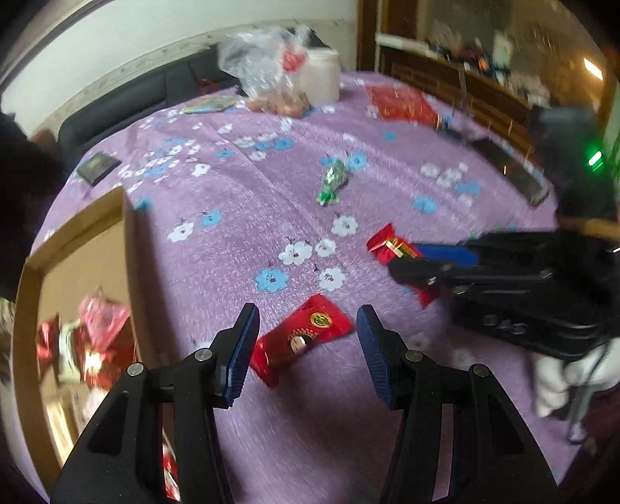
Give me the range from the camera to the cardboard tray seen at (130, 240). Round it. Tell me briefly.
0.17 meters, roughly.
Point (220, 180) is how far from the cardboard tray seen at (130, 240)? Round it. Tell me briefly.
About 0.12 meters.
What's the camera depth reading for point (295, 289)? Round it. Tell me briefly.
Roughly 0.17 meters.
